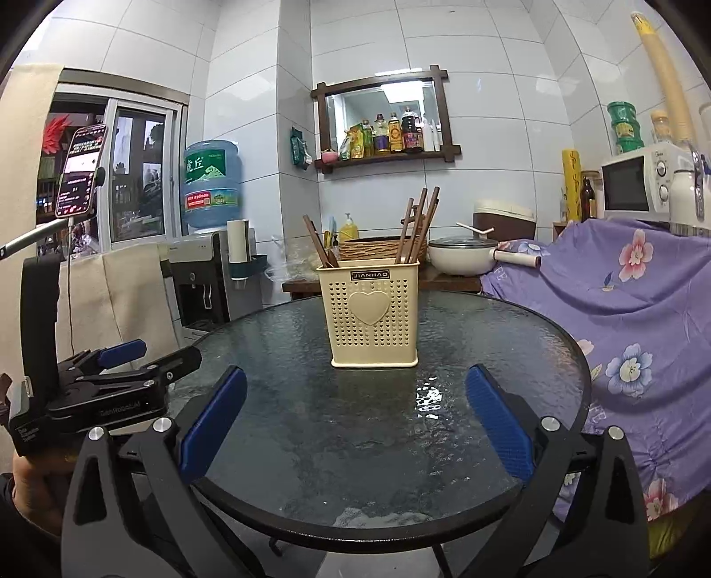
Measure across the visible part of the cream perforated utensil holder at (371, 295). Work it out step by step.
Physical span ≈ 13.1 cm
Edges: (325, 313), (417, 313)
Span in the image = 417 - 325 = 92 px
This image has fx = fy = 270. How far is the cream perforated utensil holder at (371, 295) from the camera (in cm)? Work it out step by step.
Depth = focal length × physical span / span in the image = 270 × 13.1 / 92 = 38.4 cm
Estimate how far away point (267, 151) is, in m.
1.079
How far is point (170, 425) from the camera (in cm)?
6.5
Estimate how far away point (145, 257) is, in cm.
92.1
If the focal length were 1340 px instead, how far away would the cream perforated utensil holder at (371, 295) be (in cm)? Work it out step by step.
Depth = focal length × physical span / span in the image = 1340 × 13.1 / 92 = 190.8 cm
